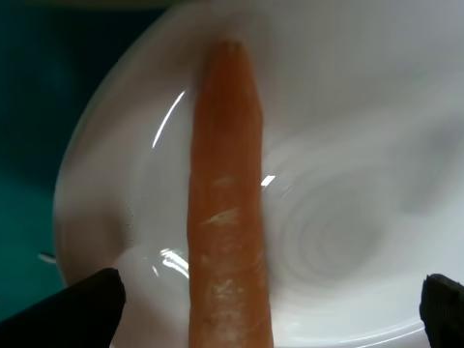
Please estimate how far the white bowl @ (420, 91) lies ahead of the gripper tips along its pointing axis.
18mm
Sideways, where's the white bowl compared to the fingertips?
Options: left 42mm | right 42mm
right 42mm
